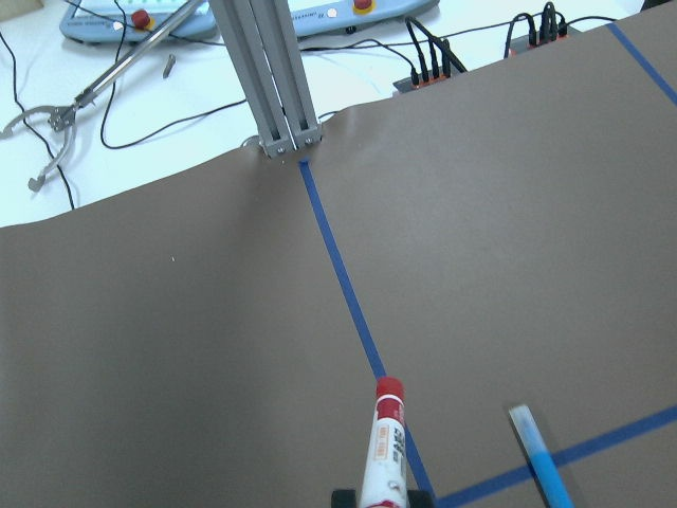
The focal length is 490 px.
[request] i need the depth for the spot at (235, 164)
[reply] 22.3 in
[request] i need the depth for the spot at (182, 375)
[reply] 17.4 in
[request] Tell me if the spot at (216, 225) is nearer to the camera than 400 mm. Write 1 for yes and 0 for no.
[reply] 0
